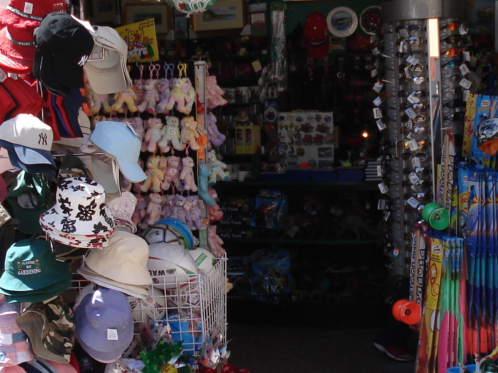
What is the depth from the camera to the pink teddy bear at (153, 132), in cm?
507.4
